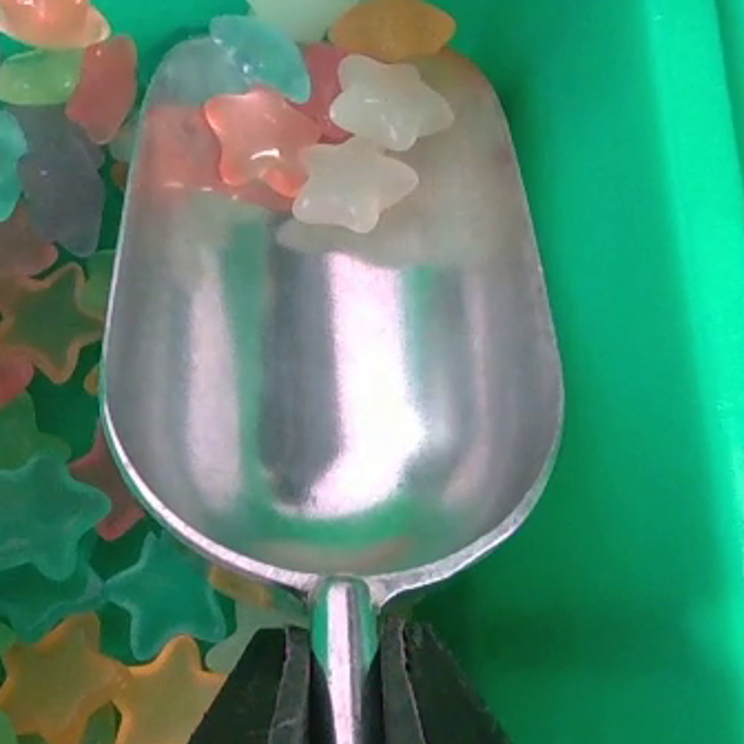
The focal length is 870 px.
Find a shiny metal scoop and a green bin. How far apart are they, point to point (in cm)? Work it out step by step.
Shiny metal scoop: pixel (331, 401), depth ≈ 11.4 cm
Green bin: pixel (705, 647), depth ≈ 8.6 cm
Gap across the image ≈ 4.4 cm
Depth gap = 11.4 − 8.6 = 2.8 cm
Distance = √(gap across the image² + depth gap²) = √(4.4² + 2.8²) = 5.2 cm
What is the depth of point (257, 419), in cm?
11.2
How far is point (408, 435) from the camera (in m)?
0.112
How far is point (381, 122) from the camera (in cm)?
13.7
